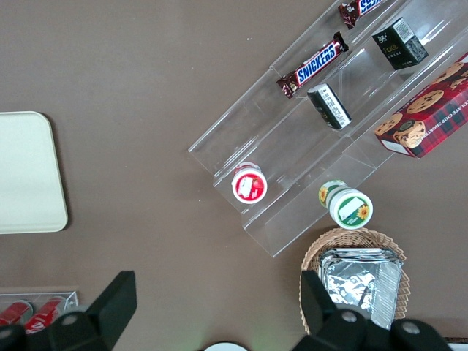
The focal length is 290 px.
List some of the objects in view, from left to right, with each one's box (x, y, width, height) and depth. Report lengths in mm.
- clear plastic tray: [189, 0, 279, 256]; 600 mm
- white round container: [232, 162, 36, 42]; 408 mm
- chocolate bar: [276, 32, 73, 67]; 488 mm
- wicker basket: [299, 228, 111, 106]; 618 mm
- chocolate bar: [307, 84, 45, 45]; 402 mm
- white round container: [319, 181, 54, 49]; 368 mm
- silver foil package: [319, 249, 84, 80]; 581 mm

